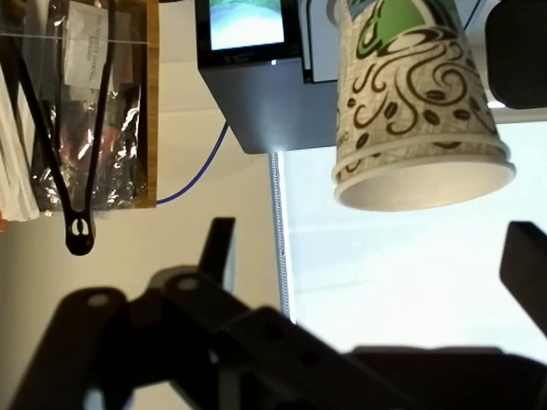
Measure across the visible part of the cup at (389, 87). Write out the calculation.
Physical size: about 6.9 cm
Edge pixels: (338, 104), (474, 61)
Size in pixels = sqrt((474 - 338)^2 + (104 - 61)^2) = 143 px
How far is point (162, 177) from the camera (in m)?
1.007
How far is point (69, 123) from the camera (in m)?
0.409
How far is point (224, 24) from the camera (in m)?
0.385
